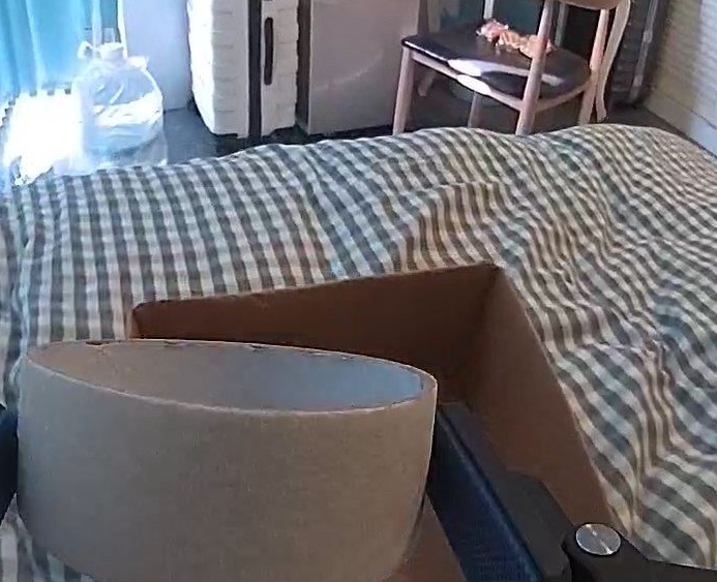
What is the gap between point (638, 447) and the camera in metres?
0.396

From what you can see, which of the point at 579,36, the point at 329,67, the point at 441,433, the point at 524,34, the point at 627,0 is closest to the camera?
the point at 441,433

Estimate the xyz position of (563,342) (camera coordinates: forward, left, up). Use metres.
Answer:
(0.486, -0.164, -0.042)

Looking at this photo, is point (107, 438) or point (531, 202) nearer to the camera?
point (107, 438)

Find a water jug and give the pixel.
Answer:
(120, 101)

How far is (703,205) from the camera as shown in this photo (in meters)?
0.642

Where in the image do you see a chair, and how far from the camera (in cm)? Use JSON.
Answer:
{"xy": [513, 64], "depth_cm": 162.5}

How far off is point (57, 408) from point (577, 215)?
61.9 centimetres

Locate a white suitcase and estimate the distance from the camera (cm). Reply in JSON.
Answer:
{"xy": [244, 44], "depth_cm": 176.0}

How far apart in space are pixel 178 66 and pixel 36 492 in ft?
7.441

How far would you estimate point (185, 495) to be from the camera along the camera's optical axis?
0.077m

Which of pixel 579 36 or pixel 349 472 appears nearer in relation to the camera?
pixel 349 472

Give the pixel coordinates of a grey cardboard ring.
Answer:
(223, 484)

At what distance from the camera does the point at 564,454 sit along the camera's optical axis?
307mm

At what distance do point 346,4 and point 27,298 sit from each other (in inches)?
66.23

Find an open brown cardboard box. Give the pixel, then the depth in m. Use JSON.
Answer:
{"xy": [529, 386], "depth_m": 0.343}

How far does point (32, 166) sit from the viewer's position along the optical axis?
1.583 metres

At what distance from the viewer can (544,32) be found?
55.15 inches

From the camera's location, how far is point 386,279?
36.0 centimetres

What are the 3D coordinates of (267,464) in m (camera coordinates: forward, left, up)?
(0.079, 0.011, -0.022)

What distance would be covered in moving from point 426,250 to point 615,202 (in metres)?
0.274

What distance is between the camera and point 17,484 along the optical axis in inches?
3.61

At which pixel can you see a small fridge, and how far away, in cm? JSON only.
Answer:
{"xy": [363, 3], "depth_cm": 187.0}
